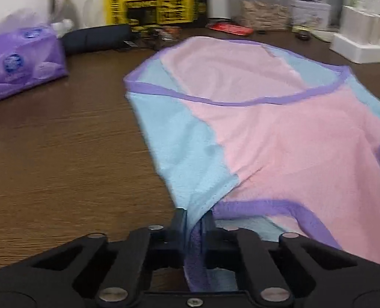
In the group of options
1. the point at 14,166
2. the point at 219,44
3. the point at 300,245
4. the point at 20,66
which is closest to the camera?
the point at 300,245

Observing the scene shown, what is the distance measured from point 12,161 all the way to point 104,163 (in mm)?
98

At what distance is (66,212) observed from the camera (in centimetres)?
17.6

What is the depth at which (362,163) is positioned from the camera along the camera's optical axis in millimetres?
194

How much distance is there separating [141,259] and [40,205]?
0.463ft

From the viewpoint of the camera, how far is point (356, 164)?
19.4 centimetres

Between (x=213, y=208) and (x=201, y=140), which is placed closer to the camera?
(x=213, y=208)

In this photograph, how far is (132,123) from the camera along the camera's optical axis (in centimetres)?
25.2

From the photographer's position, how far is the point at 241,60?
0.343m

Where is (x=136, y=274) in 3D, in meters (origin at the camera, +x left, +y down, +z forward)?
(0.015, 0.033, 0.069)

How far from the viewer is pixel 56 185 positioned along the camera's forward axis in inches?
7.71

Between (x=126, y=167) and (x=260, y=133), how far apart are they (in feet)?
0.361

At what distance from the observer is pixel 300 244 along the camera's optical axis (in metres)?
0.085

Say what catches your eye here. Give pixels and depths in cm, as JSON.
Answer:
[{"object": "dark woodgrain table", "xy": [22, 171], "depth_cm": 20.8}]

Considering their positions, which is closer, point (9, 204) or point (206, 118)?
point (9, 204)

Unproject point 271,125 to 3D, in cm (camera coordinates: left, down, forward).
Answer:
(-7.0, -2.5, 23.1)

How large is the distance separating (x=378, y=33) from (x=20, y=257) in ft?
1.879

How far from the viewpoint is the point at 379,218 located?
6.10 inches
